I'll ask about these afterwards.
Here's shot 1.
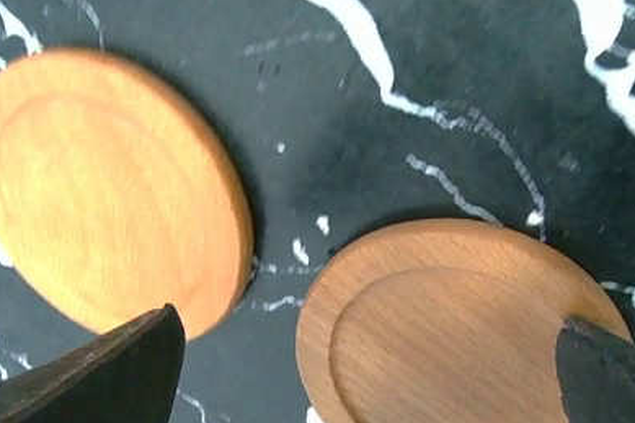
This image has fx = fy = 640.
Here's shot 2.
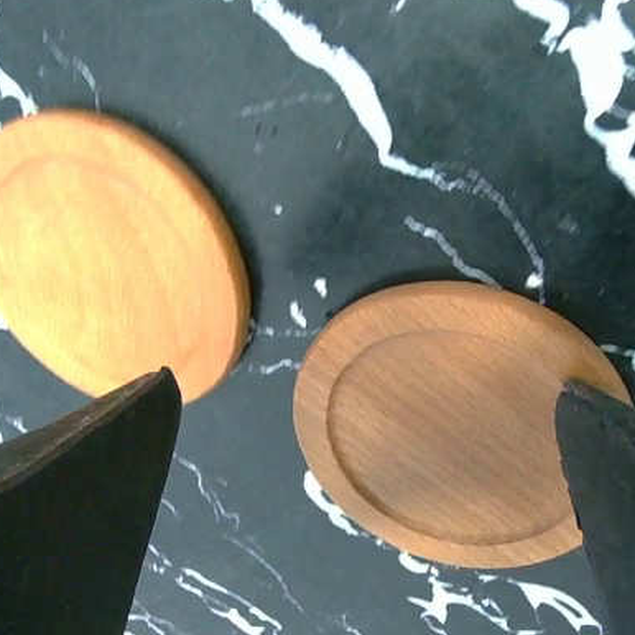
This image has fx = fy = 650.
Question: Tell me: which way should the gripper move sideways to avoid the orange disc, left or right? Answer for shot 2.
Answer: right

